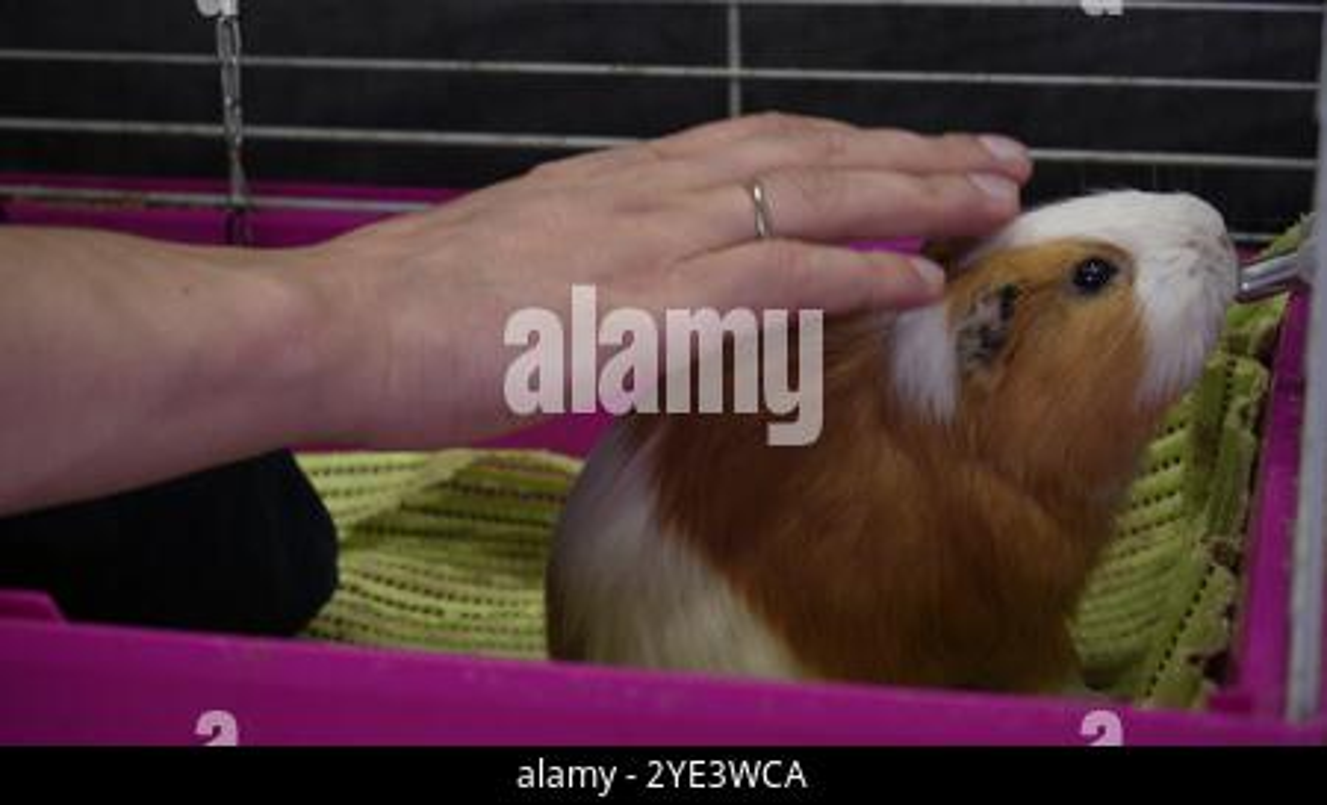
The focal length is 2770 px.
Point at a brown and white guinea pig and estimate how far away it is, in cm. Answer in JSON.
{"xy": [909, 470], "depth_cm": 72.2}
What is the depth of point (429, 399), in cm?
66.0
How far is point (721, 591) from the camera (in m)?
0.726
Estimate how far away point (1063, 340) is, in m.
0.720
